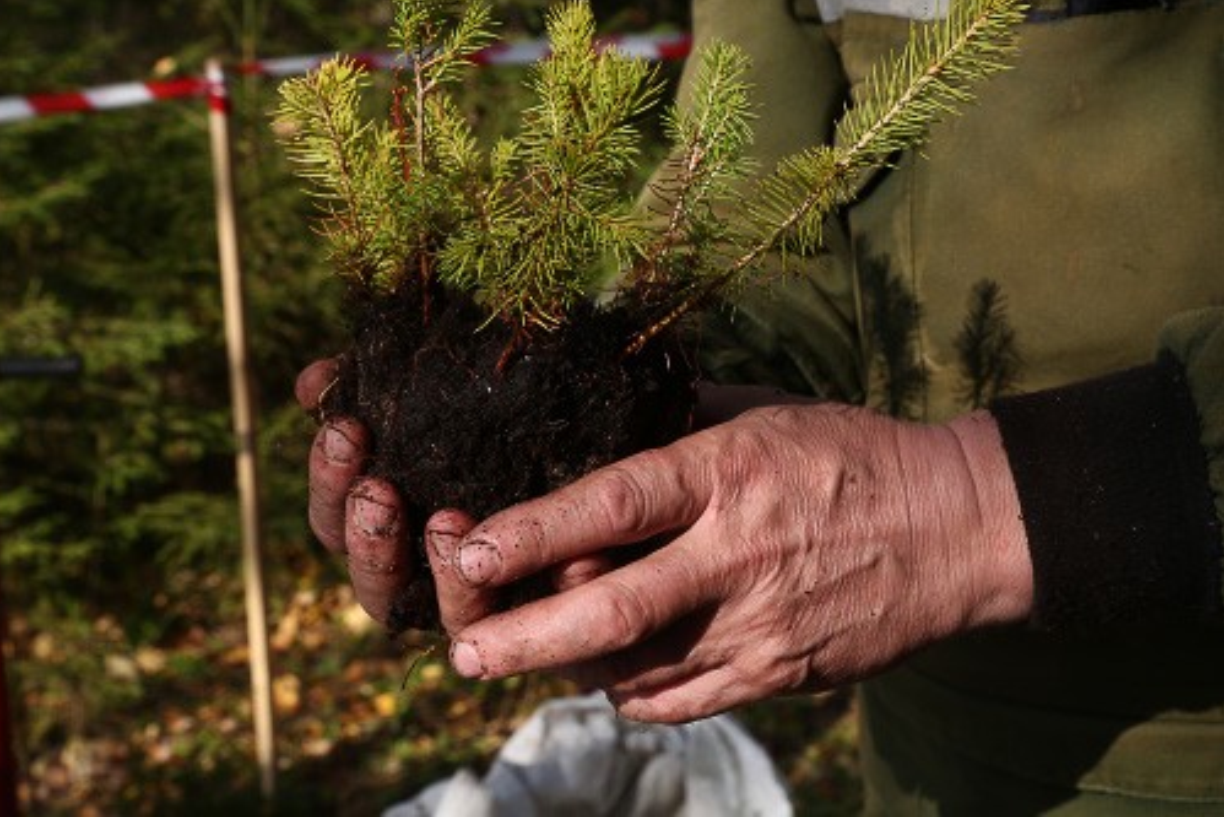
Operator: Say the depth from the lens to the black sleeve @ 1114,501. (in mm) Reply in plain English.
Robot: About 643 mm from the camera.
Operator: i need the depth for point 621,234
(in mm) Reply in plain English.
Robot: The camera is 622 mm from point 621,234.
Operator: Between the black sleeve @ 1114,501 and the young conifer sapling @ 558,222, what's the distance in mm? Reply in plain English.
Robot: Approximately 194 mm.
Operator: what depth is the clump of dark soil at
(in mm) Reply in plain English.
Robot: Close to 640 mm.
